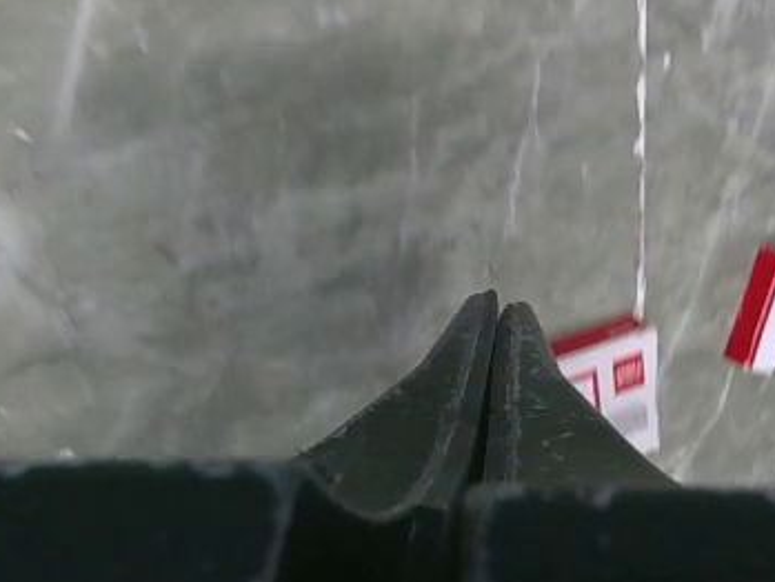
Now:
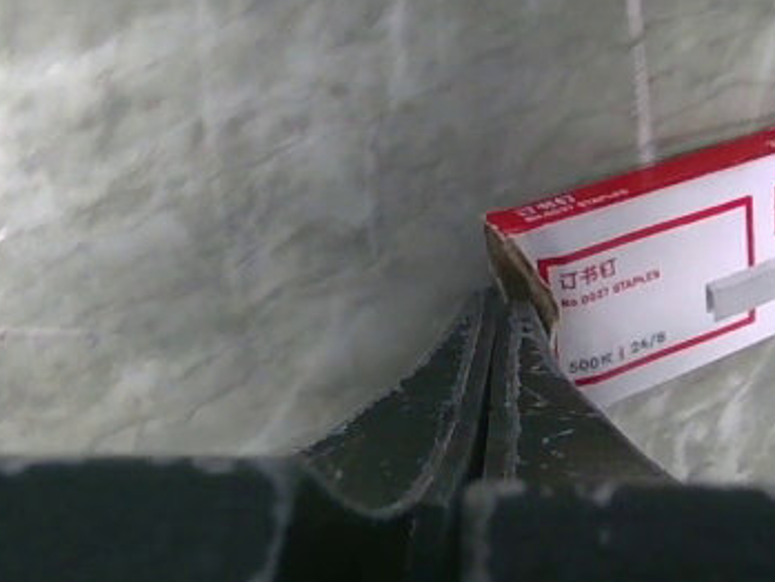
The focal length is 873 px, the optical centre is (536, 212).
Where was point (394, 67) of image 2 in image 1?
[508, 216]
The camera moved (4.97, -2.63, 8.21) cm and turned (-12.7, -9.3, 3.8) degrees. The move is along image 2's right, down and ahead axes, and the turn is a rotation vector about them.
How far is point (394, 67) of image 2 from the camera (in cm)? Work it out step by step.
Same point in image 1: (508, 216)
Lens distortion: small
Corrected for the turn = (508, 216) rotated by (12.7, 9.3, -3.8) degrees = (646, 15)
Shift in x = 646 − 394 = 252 px
Pixels from centre = 646 − 536 = 110 px
Depth = (focal length × move right − pixels from centre × move ahead) / shift = (873 × 4.97 − 110 × 8.21) / 252 = (4338.81 − 903.1) / 252 = 3435.71 / 252 = 13.6 cm
